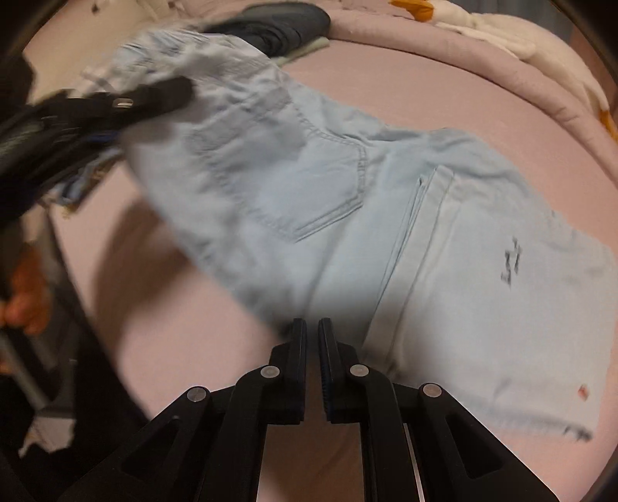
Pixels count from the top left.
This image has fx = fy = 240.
Checking point (191, 288) against the pink bed seen at (425, 77), the farther from the camera turns out to be the pink bed seen at (425, 77).
The distance from the pink bed seen at (425, 77) to point (429, 246) is 34 centimeters.
Depth-wise, of point (278, 438) and point (429, 246), the nearer is point (278, 438).
Point (392, 84) has a depth from the camera of 25 centimeters.
Point (394, 253) has a depth from the camera of 13 centimeters.
The distance from point (386, 108) to point (392, 84) is 8 centimeters.
